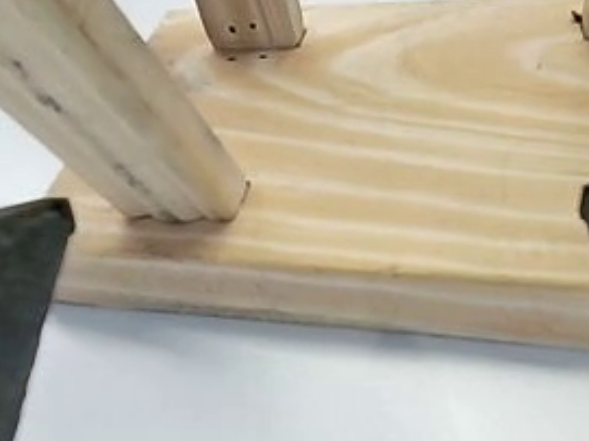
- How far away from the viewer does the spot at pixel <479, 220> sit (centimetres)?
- 19cm.
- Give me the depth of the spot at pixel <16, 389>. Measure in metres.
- 0.08m.
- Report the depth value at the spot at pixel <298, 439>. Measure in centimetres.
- 18cm.
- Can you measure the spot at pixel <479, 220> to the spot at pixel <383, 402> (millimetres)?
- 58mm.
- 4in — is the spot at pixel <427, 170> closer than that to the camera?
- No.
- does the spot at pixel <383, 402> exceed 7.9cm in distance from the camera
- Yes.
